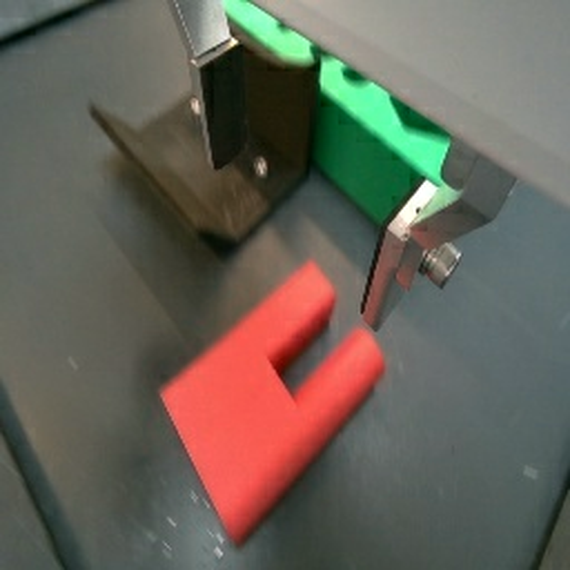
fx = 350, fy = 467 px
Query: How far from the point at (119, 292) is the point at (315, 123)? I need it in centimeters. No need to be exact.
Result: approximately 16 centimeters
Query: distance from camera to the point at (315, 123)? I need it in centimeters. No need to be exact.
Result: approximately 25 centimeters
Query: Compute the depth of the point at (506, 528) in camera coordinates. I need it in centimeters. No need to be exact.
Result: approximately 17 centimeters
Query: Which of the point at (250, 59) and the point at (47, 70) is at the greater distance from the camera?
Result: the point at (47, 70)
Query: Say which is more distant from the camera: the point at (119, 292) or the point at (297, 41).
Result: the point at (297, 41)
Query: What is the depth value of the point at (306, 531)? I need it in centimeters. No need to be exact.
Result: approximately 17 centimeters
Query: How far would I have to move to get from the point at (506, 528) to the point at (306, 531) in a straight line? I need it in centimeters. No need to be exact.
Result: approximately 10 centimeters
